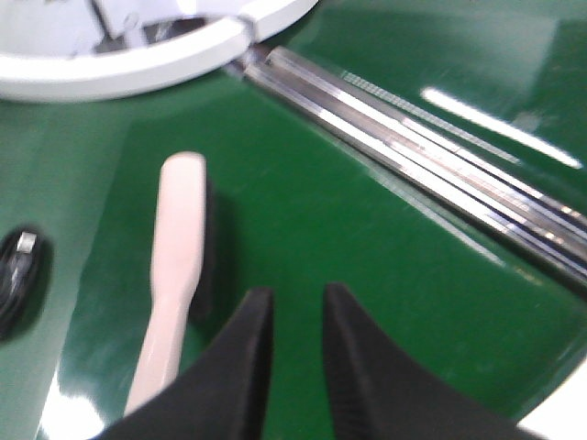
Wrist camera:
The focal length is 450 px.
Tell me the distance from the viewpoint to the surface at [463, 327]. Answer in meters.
0.351
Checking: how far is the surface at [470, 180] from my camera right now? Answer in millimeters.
449
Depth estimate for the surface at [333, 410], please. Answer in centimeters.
10.5
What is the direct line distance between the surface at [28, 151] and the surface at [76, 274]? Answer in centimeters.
18.1
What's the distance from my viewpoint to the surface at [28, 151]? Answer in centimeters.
49.2
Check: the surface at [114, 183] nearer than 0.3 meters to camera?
no
